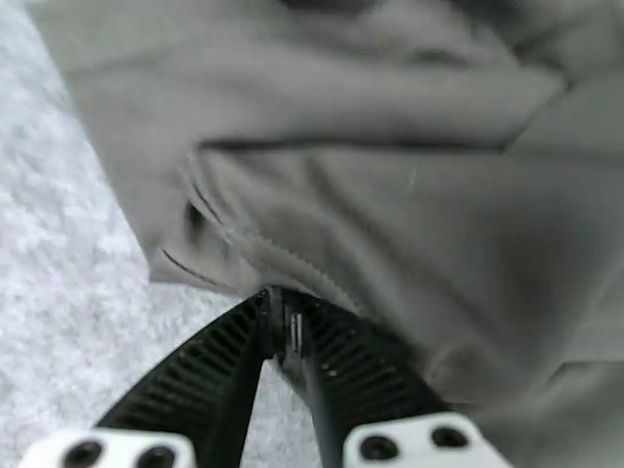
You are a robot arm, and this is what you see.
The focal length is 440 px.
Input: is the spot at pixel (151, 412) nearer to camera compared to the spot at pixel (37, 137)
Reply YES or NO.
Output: YES
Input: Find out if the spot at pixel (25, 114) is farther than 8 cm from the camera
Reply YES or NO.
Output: YES
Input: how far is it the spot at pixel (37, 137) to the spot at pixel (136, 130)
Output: That's roughly 3.1 cm.
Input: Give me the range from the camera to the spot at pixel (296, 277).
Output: Approximately 13.8 cm.
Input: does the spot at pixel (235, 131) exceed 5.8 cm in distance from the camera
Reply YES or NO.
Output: YES
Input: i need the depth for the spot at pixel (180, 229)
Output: Roughly 14.1 cm.
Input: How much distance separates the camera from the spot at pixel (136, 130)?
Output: It's 13.3 cm away.
